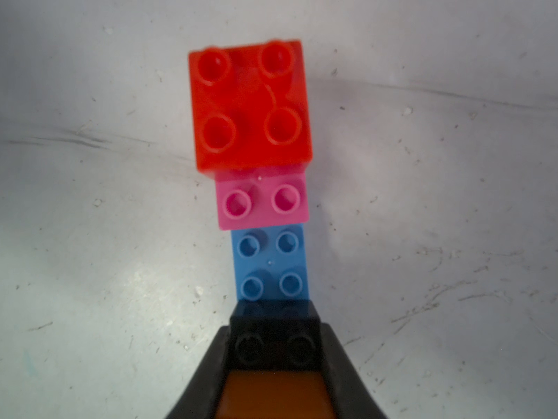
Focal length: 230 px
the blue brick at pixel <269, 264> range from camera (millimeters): 100
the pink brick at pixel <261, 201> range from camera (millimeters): 91
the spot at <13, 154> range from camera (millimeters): 118
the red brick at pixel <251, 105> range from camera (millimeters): 75
